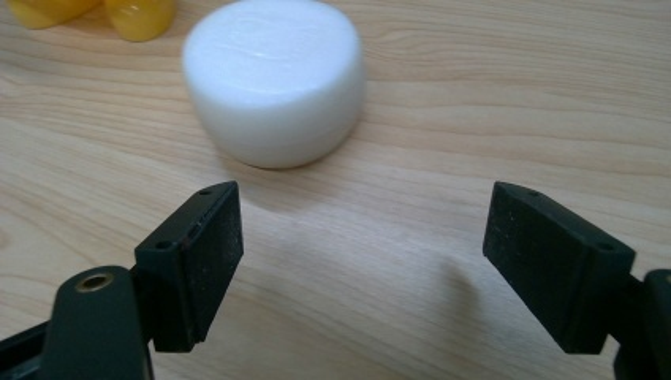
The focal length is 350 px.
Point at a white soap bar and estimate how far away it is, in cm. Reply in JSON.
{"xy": [272, 62], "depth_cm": 11.3}
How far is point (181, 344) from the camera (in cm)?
6.4
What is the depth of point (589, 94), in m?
0.153
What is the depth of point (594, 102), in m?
0.150
